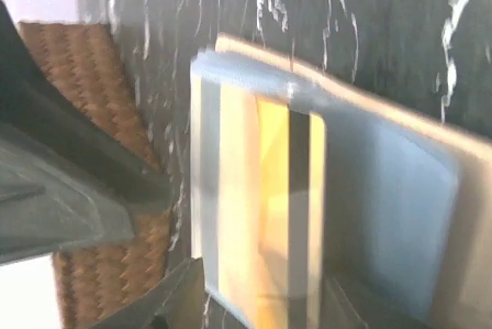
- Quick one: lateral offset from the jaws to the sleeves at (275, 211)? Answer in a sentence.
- That's 0.4 inches to the right.
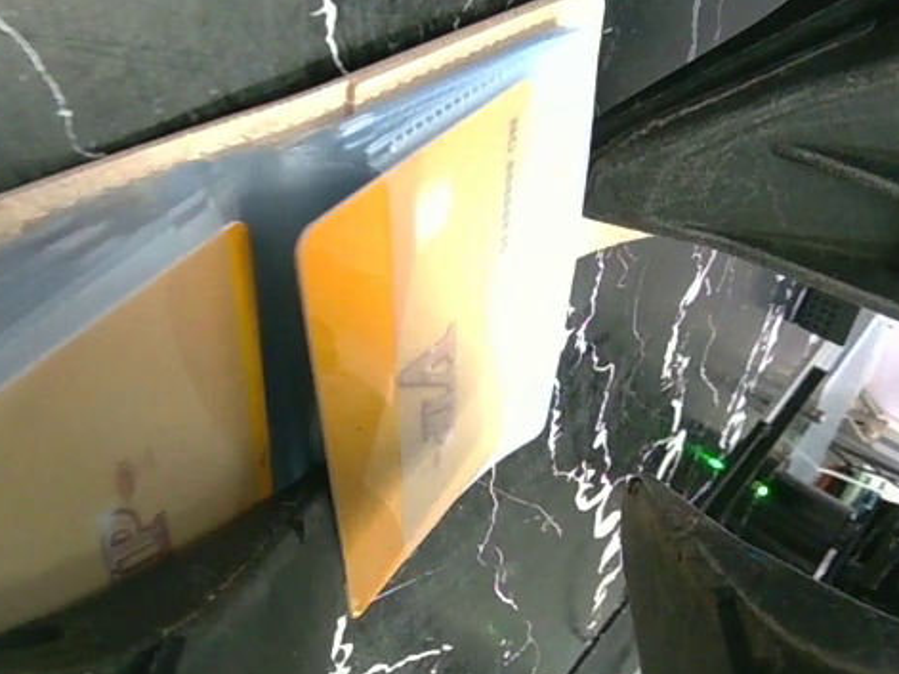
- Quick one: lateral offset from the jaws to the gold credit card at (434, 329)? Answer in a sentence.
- That's 0.3 inches to the left.
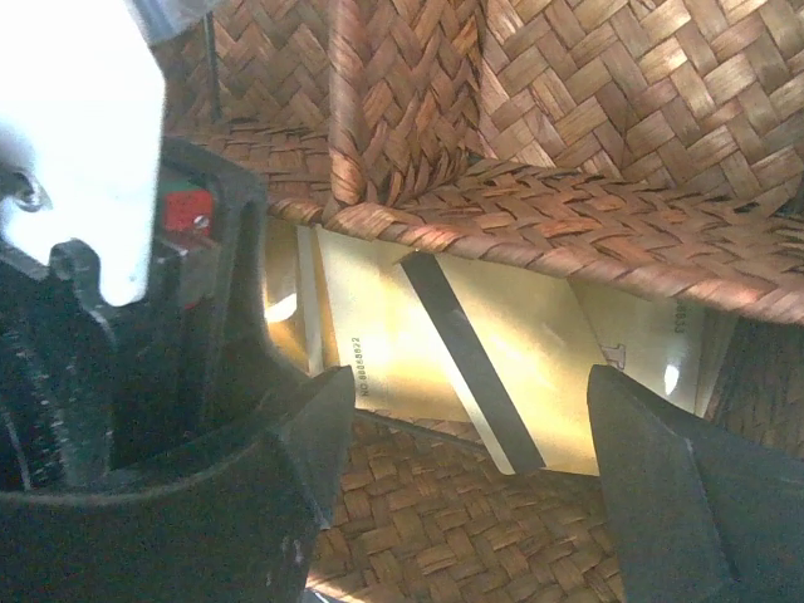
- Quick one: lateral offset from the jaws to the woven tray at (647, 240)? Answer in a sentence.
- That's 1.8 inches to the right.
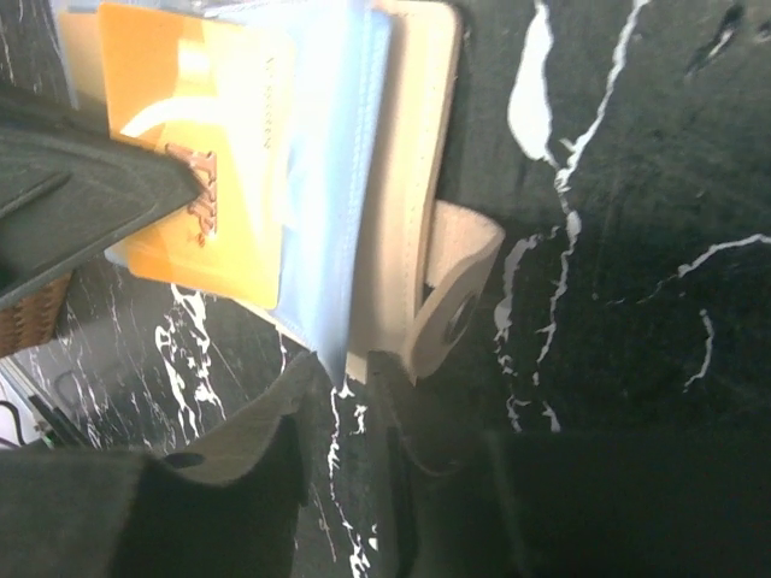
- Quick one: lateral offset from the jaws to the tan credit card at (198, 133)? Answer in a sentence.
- That's 1.3 inches to the left.
